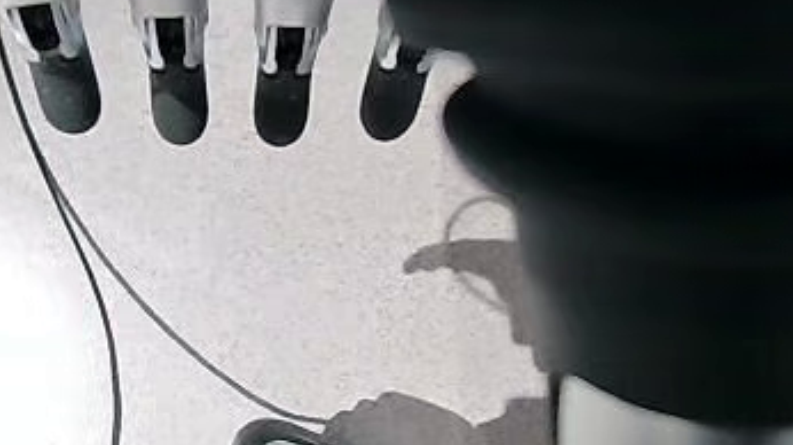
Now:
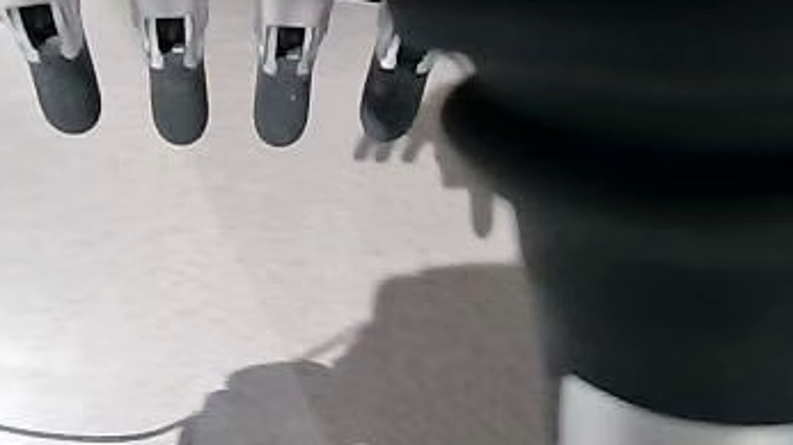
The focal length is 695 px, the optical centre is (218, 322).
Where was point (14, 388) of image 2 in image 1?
[216, 316]
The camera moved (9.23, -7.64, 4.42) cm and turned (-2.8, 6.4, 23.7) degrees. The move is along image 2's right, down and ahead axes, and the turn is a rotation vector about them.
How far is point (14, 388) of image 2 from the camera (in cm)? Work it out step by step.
Same point in image 1: (216, 316)
Lens distortion: small
With the camera's turn undone = (216, 316) rotated by (2.8, -6.4, -23.7) degrees = (131, 300)
Parallax in x = 131 - 14 = 117 px
Pixels from centre = 131 - 218 = -87 px
Depth = (focal length × move right - pixels from centre × move ahead) / parallax = (695 × 9.23 - (-87) × 4.42) / 117 = (6414.85 - (-384.54)) / 117 = 6799.39 / 117 = 58.1 cm
